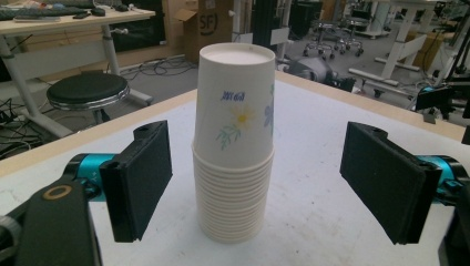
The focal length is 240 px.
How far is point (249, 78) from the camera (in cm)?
15.3
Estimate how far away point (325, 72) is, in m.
1.95
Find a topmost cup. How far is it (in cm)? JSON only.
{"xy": [232, 143], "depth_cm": 17.4}
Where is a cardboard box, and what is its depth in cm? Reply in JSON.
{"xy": [207, 21], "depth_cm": 241.6}
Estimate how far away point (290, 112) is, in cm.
47.5
